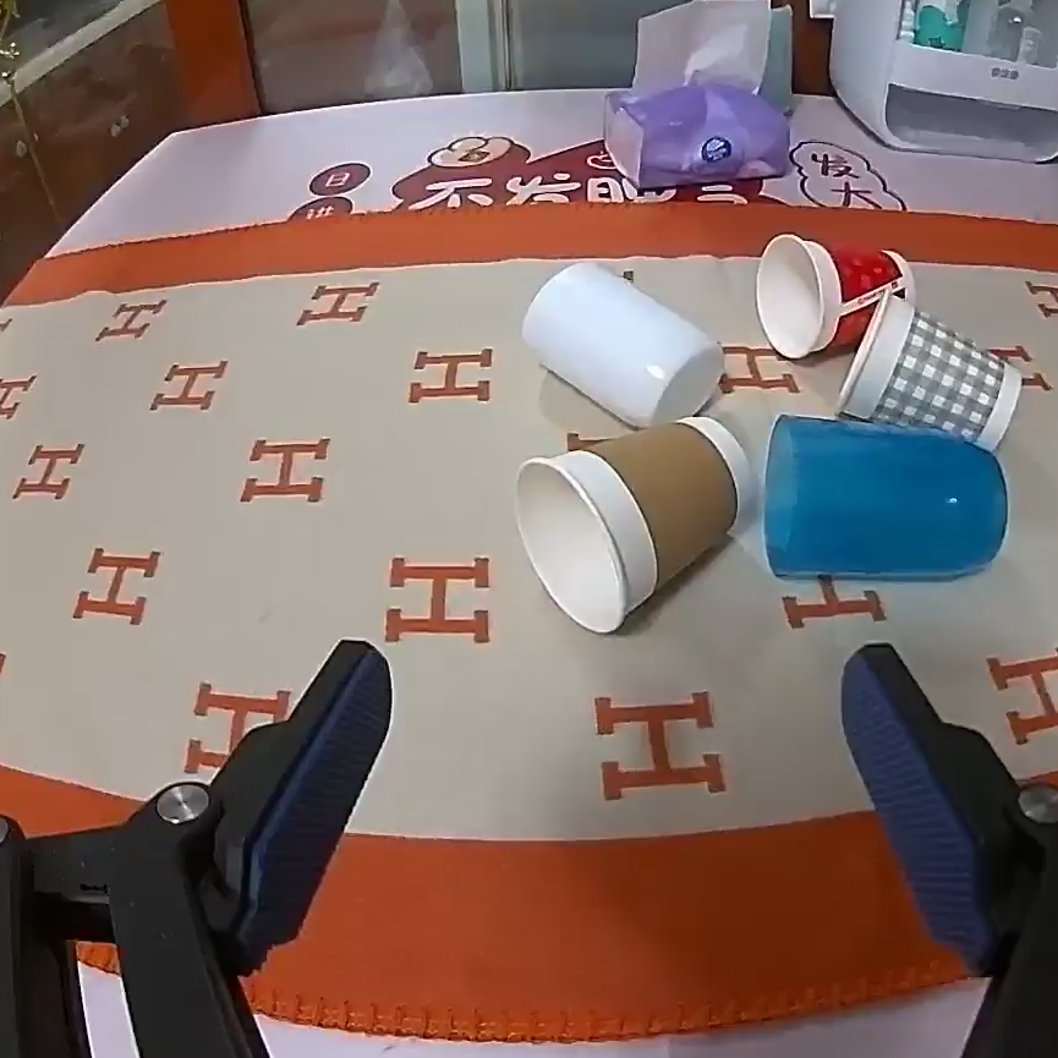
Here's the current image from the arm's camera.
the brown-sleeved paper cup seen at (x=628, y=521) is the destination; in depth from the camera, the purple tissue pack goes closer
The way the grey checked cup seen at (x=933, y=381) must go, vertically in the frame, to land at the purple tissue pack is up.
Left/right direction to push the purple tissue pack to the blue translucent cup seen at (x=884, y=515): right.
